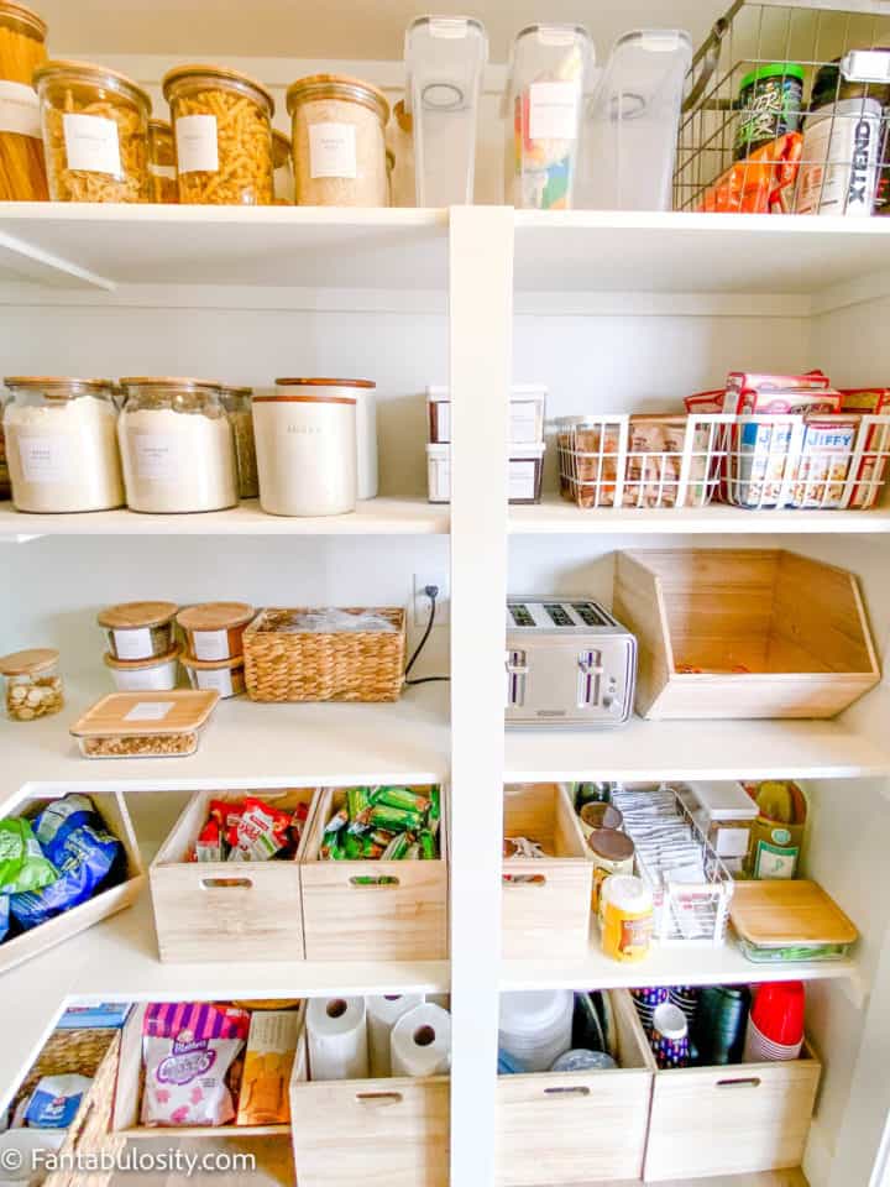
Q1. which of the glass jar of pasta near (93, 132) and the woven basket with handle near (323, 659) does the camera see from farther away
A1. The woven basket with handle.

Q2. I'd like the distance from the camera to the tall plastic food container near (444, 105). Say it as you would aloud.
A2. One hundred one centimetres.

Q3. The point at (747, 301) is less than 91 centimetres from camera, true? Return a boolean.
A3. False

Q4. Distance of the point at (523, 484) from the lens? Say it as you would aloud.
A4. One hundred eighteen centimetres.

